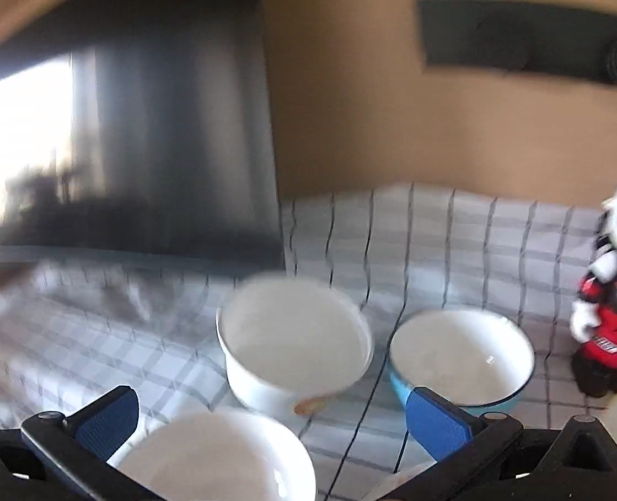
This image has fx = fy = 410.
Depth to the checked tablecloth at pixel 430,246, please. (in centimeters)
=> 48.1
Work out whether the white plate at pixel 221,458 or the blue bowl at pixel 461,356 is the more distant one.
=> blue bowl
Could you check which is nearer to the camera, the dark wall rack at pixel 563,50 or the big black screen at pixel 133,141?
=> dark wall rack
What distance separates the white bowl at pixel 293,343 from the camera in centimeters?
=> 43.2
